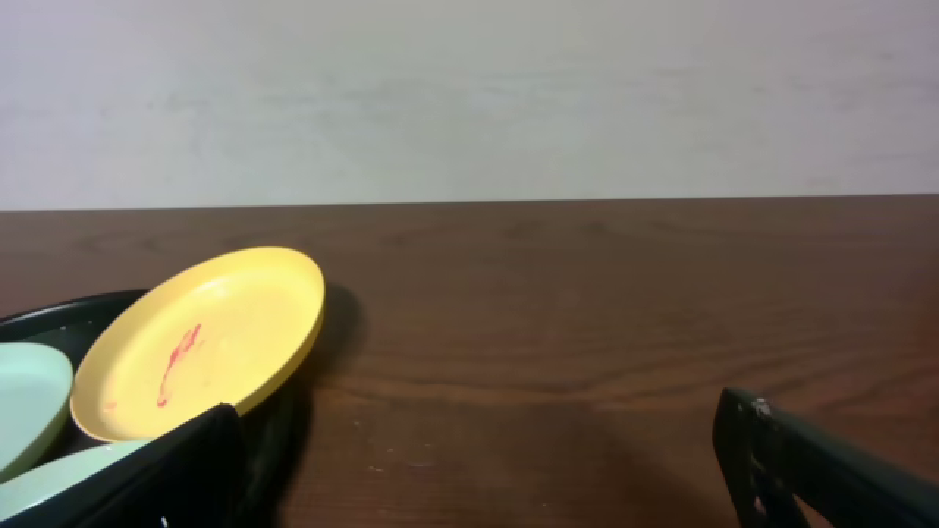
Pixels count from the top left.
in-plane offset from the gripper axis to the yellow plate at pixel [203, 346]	20 centimetres left / 14 centimetres down.
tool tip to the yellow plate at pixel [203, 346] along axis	23 centimetres.
